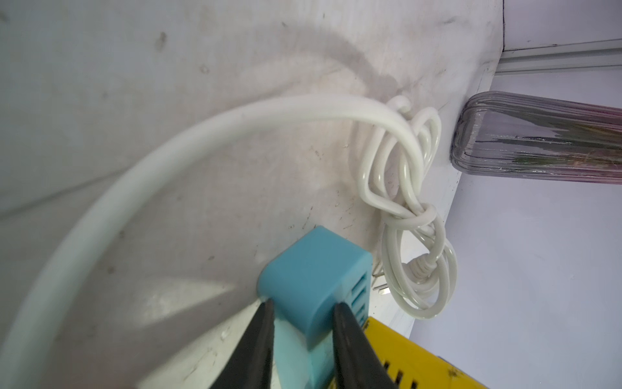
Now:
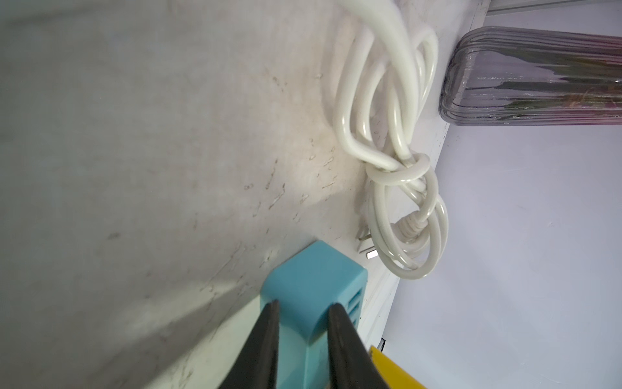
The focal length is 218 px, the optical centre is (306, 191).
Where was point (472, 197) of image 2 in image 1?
[487, 243]
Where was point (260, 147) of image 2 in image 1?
[302, 198]
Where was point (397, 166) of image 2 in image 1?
[407, 214]
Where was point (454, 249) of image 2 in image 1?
[470, 295]
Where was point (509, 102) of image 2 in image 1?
[516, 157]
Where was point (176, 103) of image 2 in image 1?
[257, 173]
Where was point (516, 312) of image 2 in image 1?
[541, 373]
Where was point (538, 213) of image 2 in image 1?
[558, 264]
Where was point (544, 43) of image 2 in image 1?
[545, 109]
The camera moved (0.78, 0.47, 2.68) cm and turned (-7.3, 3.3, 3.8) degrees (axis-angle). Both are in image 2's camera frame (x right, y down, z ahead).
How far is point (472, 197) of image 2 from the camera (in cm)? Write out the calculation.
Same point in image 1: (487, 243)
Lens distortion: small
Without the rotation = (487, 243) rotated by (7.3, -3.3, -3.8) degrees = (466, 202)
Shift in x = 466 − 472 = -6 px, too small to triangulate
Estimated depth ≈ 42.7 cm
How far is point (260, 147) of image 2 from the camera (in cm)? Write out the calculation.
Same point in image 1: (302, 198)
Lens distortion: small
Without the rotation = (302, 198) rotated by (7.3, -3.3, -3.8) degrees = (289, 171)
Shift in x = 289 − 260 = 29 px
Pixels from centre = 289 − 306 = -17 px
Depth = (focal length × move right − pixels from centre × move ahead) ÷ shift = (218 × 0.78 − (-17) × 2.68) ÷ 29 = (170.04 − (-45.56)) ÷ 29 = 215.6 ÷ 29 = 7.4 cm
